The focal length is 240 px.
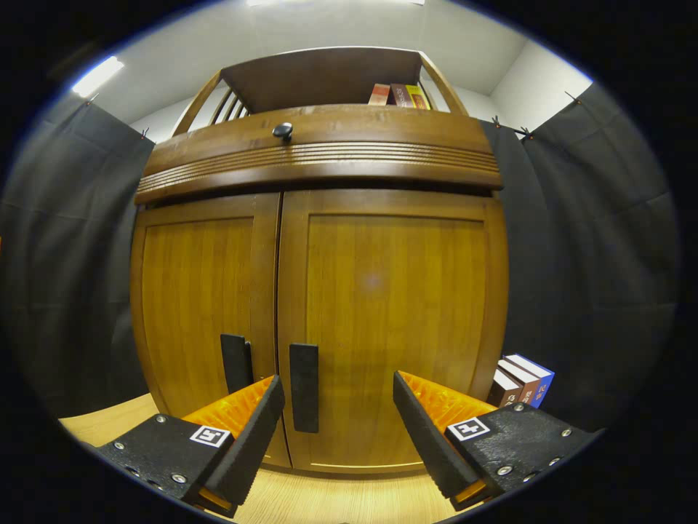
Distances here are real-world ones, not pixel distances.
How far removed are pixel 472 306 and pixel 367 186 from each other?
0.680 feet

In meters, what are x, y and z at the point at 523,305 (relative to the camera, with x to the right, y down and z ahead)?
(0.691, 0.184, 0.711)

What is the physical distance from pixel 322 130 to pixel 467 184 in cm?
20.6

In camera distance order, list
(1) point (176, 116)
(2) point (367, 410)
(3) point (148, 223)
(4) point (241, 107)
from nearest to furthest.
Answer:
(2) point (367, 410) → (3) point (148, 223) → (4) point (241, 107) → (1) point (176, 116)

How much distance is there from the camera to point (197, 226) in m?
0.274

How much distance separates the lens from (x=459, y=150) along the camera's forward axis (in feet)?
0.842

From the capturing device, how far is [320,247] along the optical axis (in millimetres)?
264

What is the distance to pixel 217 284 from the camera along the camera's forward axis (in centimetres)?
26.4

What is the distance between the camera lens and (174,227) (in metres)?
0.275

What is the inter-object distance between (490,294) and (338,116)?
1.100ft

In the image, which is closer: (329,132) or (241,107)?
(329,132)

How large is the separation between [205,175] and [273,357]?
0.978 ft

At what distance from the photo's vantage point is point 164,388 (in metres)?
0.246

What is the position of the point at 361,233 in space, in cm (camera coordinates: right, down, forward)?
(1.5, -3.7, 26.2)

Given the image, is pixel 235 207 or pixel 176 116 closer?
pixel 235 207

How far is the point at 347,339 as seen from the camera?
0.253 m

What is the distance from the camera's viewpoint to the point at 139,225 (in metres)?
0.269

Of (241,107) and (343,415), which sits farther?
(241,107)

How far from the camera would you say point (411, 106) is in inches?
17.44

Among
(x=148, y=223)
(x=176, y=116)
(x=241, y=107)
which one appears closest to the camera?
(x=148, y=223)

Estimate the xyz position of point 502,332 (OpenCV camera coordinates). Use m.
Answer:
(0.198, 0.099, 0.237)

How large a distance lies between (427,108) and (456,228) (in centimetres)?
43.0
